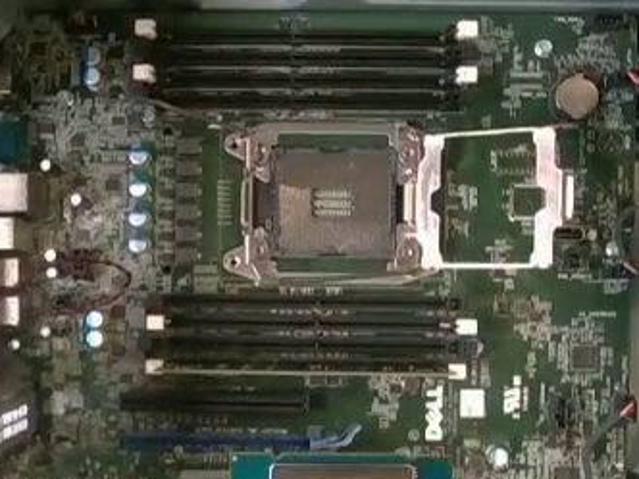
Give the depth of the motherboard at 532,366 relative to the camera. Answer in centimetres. 36.7 cm
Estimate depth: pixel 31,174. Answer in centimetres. 34.2 cm
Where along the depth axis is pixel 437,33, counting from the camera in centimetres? 37.2 cm
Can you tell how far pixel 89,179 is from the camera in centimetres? 36.5 cm
